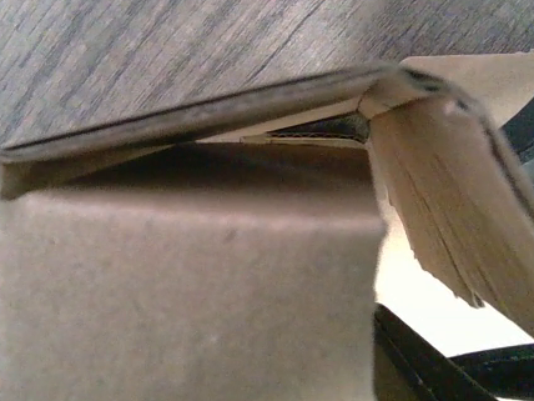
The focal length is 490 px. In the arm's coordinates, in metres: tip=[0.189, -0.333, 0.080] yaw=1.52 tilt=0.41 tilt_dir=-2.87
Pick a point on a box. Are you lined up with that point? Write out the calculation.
Box: pixel (186, 250)
Spot straight below the gripper: (282, 247)
Gap right in the picture ≈ 0.000 m
Gap up in the picture ≈ 0.027 m
Picture right, in the arm's axes = (cos(yaw), sin(yaw)) = (cos(1.52), sin(1.52)) = (0.051, 0.999)
Picture up, in the arm's axes = (-sin(yaw), cos(yaw)) = (-0.999, 0.051)
Move = gap right * picture right + gap up * picture up = 0.000 * (0.051, 0.999) + 0.027 * (-0.999, 0.051) = (-0.027, 0.001) m
Goal = tip + move = (0.189, -0.333) + (-0.027, 0.001) = (0.162, -0.332) m
Length of the move = sqrt((-0.027)^2 + 0.001^2) = 0.027 m
Lined up (within 0.02 m)? 0.027 >= 0.02, so no
